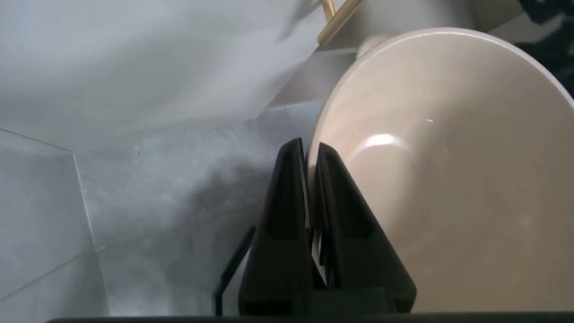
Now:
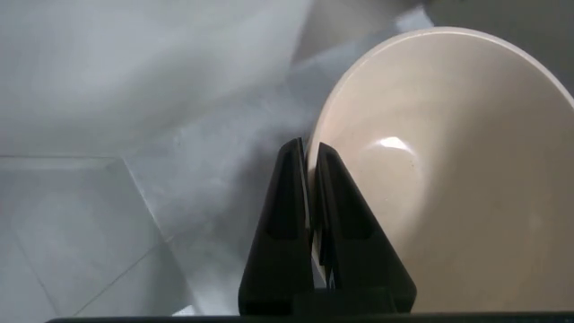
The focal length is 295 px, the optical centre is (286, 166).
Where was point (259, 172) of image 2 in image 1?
[212, 197]
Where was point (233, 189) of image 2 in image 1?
[182, 209]
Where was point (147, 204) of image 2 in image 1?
[87, 206]
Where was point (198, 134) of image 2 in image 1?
[161, 147]
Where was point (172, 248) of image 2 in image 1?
[101, 258]
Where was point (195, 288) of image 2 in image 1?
[115, 307]
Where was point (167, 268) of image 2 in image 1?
[90, 279]
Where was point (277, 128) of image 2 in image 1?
[238, 160]
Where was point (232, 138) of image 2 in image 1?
[194, 159]
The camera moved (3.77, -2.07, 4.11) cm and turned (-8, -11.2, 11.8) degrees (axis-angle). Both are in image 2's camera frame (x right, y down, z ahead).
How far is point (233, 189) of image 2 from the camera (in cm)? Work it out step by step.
Match in image 1: (182, 209)
Lens distortion: small
Corrected for the turn = (182, 209) rotated by (8, 11.2, -11.8) degrees = (250, 180)
Parallax in x = 250 - 233 = 17 px
Pixels from centre = 250 - 286 = -36 px
Depth = (focal length × move right - pixels from centre × move ahead) / parallax = (295 × 3.77 - (-36) × 4.11) / 17 = (1112.15 - (-147.96)) / 17 = 1260.11 / 17 = 74.1 cm
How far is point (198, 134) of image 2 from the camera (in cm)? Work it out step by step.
Match in image 1: (161, 147)
Lens distortion: small
Corrected for the turn = (161, 147) rotated by (8, 11.2, -11.8) degrees = (218, 127)
Parallax in x = 218 - 198 = 20 px
Pixels from centre = 218 - 286 = -68 px
Depth = (focal length × move right - pixels from centre × move ahead) / parallax = (295 × 3.77 - (-68) × 4.11) / 20 = (1112.15 - (-279.48)) / 20 = 1391.63 / 20 = 69.6 cm
